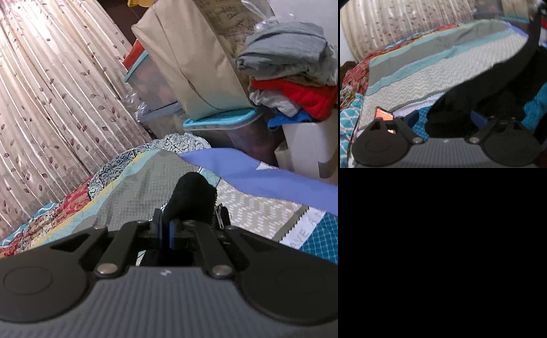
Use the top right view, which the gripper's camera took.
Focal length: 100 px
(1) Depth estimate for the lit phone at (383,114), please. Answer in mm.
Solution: The camera is 293 mm from the lit phone at (383,114).
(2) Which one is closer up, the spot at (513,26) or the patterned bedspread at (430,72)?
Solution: Pretty sure it's the patterned bedspread at (430,72).
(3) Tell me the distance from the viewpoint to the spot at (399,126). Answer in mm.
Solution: Looks like 76 mm.
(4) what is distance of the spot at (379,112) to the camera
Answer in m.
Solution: Roughly 0.282 m from the viewpoint.
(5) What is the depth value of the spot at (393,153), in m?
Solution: It's roughly 0.043 m from the lens.
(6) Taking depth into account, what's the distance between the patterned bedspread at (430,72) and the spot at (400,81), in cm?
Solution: Around 20.8 cm.
